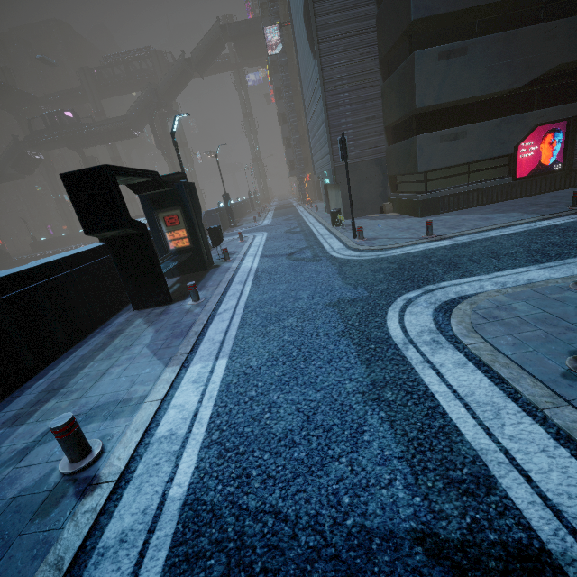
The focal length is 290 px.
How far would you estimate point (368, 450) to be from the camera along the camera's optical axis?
2861 millimetres

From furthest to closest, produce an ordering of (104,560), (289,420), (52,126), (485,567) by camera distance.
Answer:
(52,126) > (289,420) > (104,560) > (485,567)

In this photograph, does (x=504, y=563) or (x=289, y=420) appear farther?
(x=289, y=420)

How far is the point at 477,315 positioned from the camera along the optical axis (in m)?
4.70

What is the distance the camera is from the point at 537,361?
11.4 feet

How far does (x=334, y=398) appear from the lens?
11.9 ft

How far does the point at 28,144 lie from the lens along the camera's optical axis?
160 ft

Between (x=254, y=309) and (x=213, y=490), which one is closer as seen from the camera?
(x=213, y=490)

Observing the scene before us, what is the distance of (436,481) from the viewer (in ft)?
8.07

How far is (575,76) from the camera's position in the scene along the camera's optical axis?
42.4 ft

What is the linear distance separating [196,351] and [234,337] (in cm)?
75

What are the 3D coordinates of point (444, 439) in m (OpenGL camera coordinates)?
(1.52, -1.47, -2.81)

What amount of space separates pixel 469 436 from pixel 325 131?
16.4 meters

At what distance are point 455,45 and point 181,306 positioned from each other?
1425cm

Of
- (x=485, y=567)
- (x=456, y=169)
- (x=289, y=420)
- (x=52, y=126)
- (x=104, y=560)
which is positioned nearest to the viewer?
(x=485, y=567)

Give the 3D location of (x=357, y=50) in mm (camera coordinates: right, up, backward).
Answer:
(3493, 12076, -14609)

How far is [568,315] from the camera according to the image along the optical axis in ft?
13.9

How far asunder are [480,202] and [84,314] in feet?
52.2

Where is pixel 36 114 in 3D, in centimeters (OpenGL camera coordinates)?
(-5587, 3848, -6397)

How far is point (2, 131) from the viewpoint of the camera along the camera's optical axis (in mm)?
77312

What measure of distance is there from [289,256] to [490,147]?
33.1 feet

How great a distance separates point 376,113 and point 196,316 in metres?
14.9

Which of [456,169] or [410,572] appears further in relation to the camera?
[456,169]
